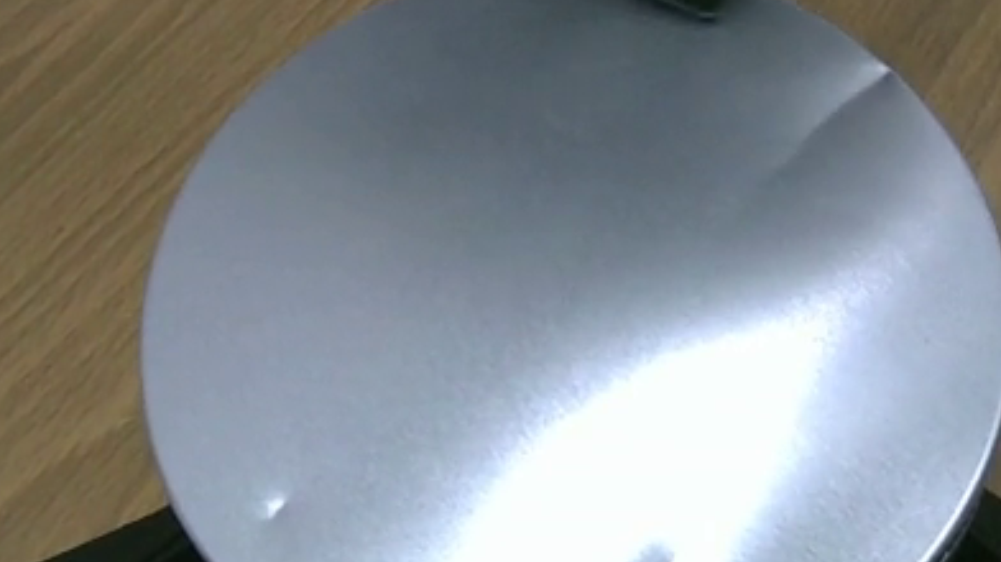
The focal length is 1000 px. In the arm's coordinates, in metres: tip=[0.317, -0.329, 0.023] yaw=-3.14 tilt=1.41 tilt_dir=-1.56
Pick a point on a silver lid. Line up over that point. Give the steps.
Silver lid: at (578, 348)
Spot straight below the gripper: (597, 454)
Gap right in the picture ≈ 0.004 m
Gap up in the picture ≈ -0.016 m (measured in the arm's xy plane; from this camera angle, the point appears above the landing spot)
Picture right, in the arm's axes = (cos(yaw), sin(yaw)) = (cos(-3.14), sin(-3.14)) = (-1.000, -0.002)
Picture up, in the arm's axes = (-sin(yaw), cos(yaw)) = (0.002, -1.000)
Move = gap right × picture right + gap up × picture up = 0.004 × (-1.000, -0.002) + (-0.016) × (0.002, -1.000) = (-0.004, 0.016) m
Target = tip + move = (0.317, -0.329) + (-0.004, 0.016) = (0.313, -0.313) m
Length of the move = √((-0.004)² + 0.016²) = 0.016 m
Lined up before moving (within 0.02 m)? 0.016 < 0.02, so yes
